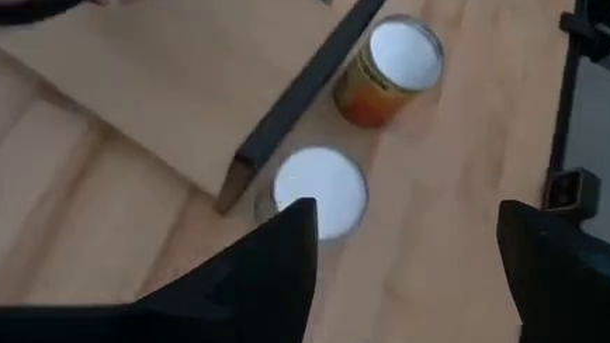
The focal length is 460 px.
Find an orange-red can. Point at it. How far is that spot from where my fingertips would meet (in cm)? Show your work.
Where the fingertips would meet: at (415, 223), depth ≈ 11.0 cm
Orange-red can: at (395, 66), depth ≈ 36.5 cm
Forward = object depth - fingertip depth = 36.5 - 11.0 = 25.5 cm
Right of the fingertips ≈ 0.8 cm
Down from the fingertips ≈ -8.1 cm
Total distance = √(forward² + right² + down²) = √(25.5² + 0.8² + (-8.1)²) = 26.8 cm
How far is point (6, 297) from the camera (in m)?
0.307
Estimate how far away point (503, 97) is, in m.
0.525
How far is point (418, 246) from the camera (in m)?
0.432
